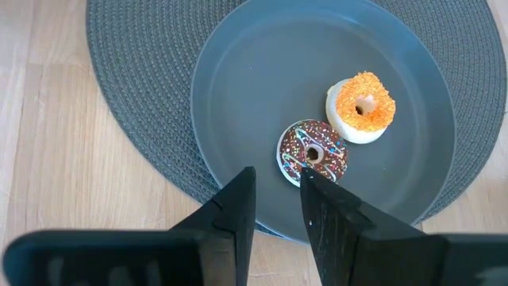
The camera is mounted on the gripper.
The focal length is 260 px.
In the camera's view, which direction should the gripper travel to reach the orange-iced mini donut at pixel (361, 107), right or left?
Answer:
Right.
If this image loads line by line from the top down, which of the chocolate sprinkled mini donut at pixel (312, 153) or the orange-iced mini donut at pixel (361, 107) appears on screen first?
Answer:
The orange-iced mini donut.
With pixel x growing to the right, is the gripper's x-coordinate larger or smaller than the orange-iced mini donut at pixel (361, 107)'s in the camera image?
Answer:
Smaller.
